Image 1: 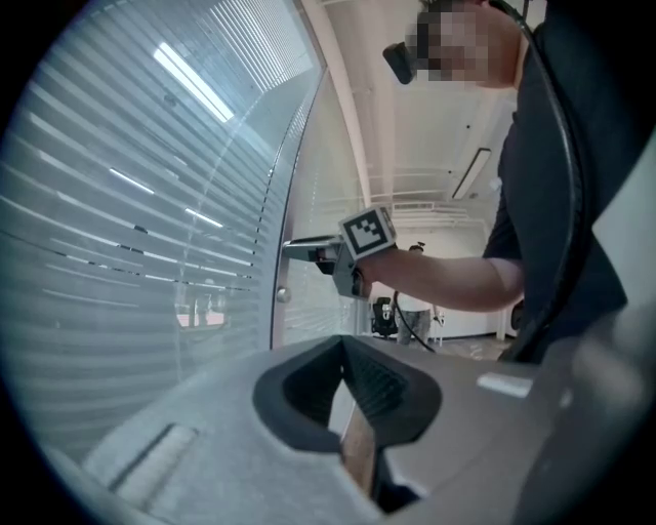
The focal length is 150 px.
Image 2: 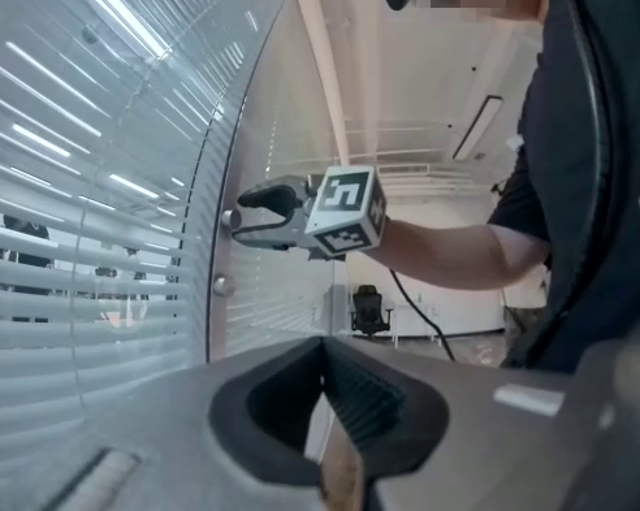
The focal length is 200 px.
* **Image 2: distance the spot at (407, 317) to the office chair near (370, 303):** 82cm
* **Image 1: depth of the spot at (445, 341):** 276cm
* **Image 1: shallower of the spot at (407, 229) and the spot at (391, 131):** The spot at (391, 131)
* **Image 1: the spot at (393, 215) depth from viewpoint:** 326cm
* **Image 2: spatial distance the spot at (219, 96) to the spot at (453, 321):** 414cm
